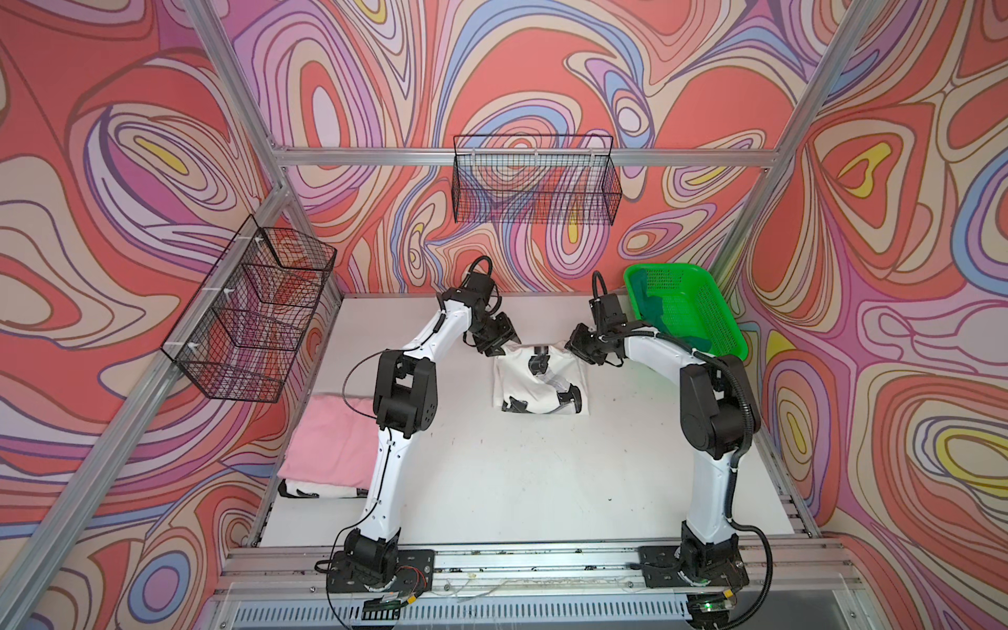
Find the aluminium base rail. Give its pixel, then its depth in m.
(561, 574), 0.743 m
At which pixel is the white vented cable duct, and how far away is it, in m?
(654, 611), 0.708 m
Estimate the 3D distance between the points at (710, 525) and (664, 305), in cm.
73.2
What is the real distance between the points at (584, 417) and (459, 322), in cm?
42.1
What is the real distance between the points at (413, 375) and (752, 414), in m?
0.51
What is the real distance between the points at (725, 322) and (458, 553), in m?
0.90
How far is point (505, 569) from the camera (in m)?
0.76
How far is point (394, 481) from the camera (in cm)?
63.8
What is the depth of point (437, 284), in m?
1.25
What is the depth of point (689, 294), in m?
1.23
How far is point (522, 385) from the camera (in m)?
0.98
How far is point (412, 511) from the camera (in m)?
0.89
